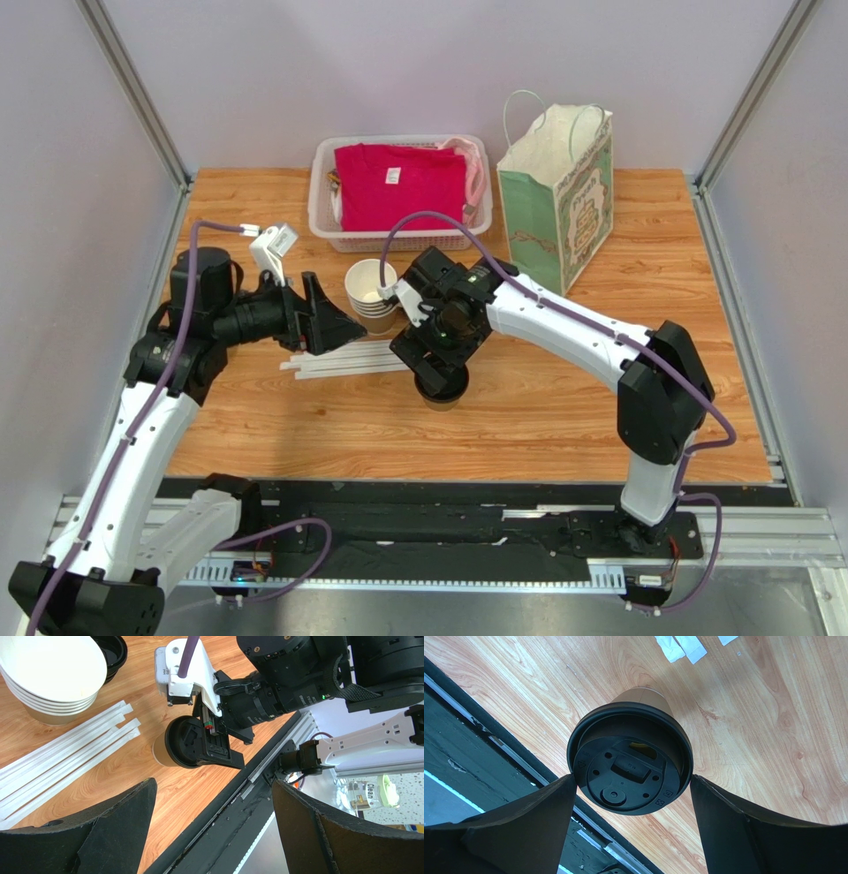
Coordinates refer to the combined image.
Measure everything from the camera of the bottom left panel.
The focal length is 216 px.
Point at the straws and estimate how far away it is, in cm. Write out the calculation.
Location: (65, 760)
Opposite edges: (48, 743), (74, 780)
Apparent span = sqrt((74 - 48)^2 + (780 - 743)^2) = 45 px
True span ≈ 6.4 cm
Distance = focal length * true span / apparent span = 216 * 6.4 / 45 = 30.7 cm
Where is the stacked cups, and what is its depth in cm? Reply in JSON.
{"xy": [50, 673], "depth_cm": 20.5}
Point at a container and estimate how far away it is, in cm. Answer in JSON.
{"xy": [370, 792], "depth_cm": 79.6}
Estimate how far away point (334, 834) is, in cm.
7.2
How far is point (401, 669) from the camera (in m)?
0.165
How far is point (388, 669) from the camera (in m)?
0.170
